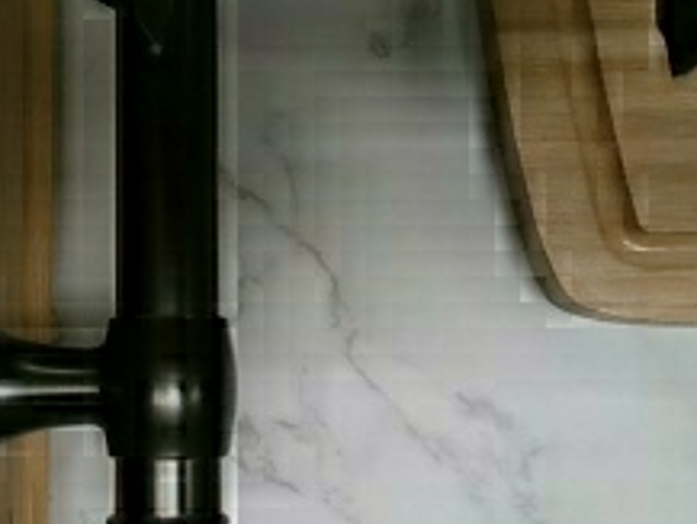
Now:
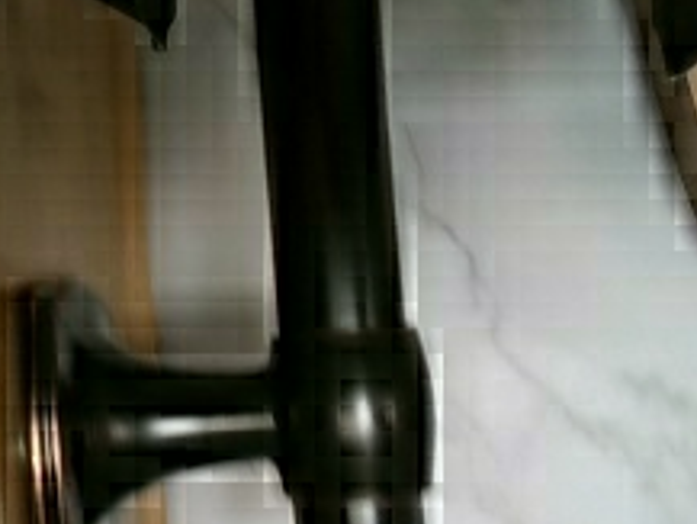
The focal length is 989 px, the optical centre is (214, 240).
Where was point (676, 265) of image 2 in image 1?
[514, 306]
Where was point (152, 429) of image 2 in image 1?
out of view
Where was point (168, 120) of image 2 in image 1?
[82, 145]
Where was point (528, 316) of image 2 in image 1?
[380, 338]
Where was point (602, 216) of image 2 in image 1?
[449, 254]
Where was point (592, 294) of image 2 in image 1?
[436, 321]
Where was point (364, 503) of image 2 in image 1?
[168, 459]
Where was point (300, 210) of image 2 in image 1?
[138, 217]
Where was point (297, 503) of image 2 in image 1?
[118, 459]
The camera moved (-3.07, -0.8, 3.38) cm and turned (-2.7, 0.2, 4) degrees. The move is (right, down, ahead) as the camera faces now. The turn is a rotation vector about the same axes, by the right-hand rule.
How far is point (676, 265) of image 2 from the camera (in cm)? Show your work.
Match in image 1: (514, 306)
Lens distortion: small
Corrected for the turn = (514, 306) rotated by (2.7, -0.2, -4) degrees = (512, 238)
Shift in x = 512 − 676 = -164 px
Pixels from centre = 512 − 214 = 298 px
Depth = (focal length × move right − pixels from centre × move ahead) ÷ shift = (989 × (-3.07) − 298 × 3.38) ÷ (-164) = (-3036.23 − 1007.24) ÷ (-164) = -4043.47 ÷ (-164) = 24.7 cm
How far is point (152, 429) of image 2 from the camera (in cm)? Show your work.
Match in image 1: out of view, so can't triangulate
Estimated depth ≈ 15.9 cm
